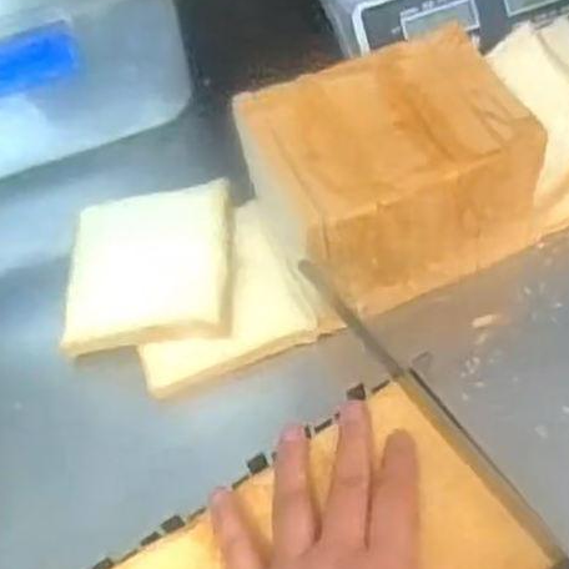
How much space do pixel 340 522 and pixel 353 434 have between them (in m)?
0.047

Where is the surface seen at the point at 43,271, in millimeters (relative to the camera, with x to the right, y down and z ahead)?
(-177, -9, 719)

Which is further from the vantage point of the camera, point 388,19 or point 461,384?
point 388,19

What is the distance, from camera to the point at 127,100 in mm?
693

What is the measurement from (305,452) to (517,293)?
0.244 m

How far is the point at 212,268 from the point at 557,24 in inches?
12.14

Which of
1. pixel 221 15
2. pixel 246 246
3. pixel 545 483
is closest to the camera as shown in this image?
pixel 545 483

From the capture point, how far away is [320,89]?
58.3 centimetres

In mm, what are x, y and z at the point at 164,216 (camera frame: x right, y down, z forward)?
(-80, -46, 653)

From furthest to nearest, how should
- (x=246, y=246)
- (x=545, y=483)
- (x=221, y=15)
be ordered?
(x=221, y=15) > (x=246, y=246) > (x=545, y=483)

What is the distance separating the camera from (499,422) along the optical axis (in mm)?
569

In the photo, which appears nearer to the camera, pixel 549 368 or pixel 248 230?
pixel 549 368

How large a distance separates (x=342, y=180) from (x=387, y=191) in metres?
0.027

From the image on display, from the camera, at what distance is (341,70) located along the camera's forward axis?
1.938ft

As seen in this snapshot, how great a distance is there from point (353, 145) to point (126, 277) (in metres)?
0.179

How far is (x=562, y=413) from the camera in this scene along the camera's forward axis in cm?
56.7

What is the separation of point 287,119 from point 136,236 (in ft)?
0.466

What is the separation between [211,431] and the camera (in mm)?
594

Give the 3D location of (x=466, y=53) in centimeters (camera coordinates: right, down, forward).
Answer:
(11.4, -14.5, 58.5)

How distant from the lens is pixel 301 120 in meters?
0.571

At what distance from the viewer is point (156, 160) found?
2.440 feet

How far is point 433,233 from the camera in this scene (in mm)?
584

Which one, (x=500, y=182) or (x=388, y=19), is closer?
(x=500, y=182)
